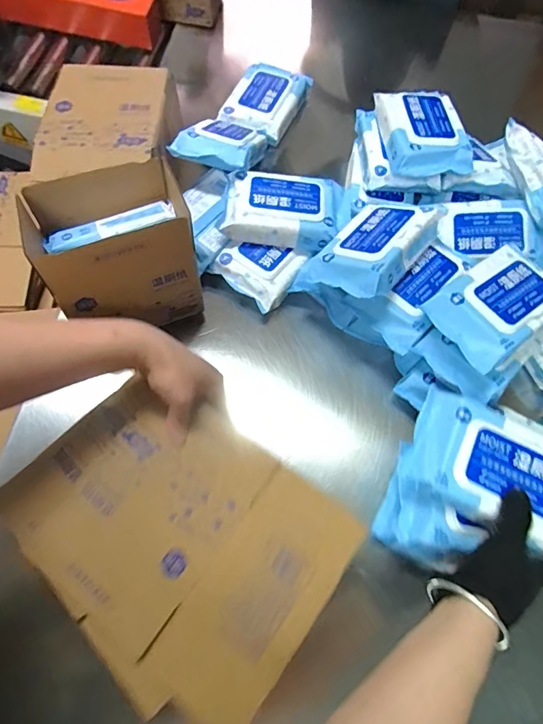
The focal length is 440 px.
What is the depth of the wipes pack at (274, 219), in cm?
59.8
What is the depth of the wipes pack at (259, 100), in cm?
73.0
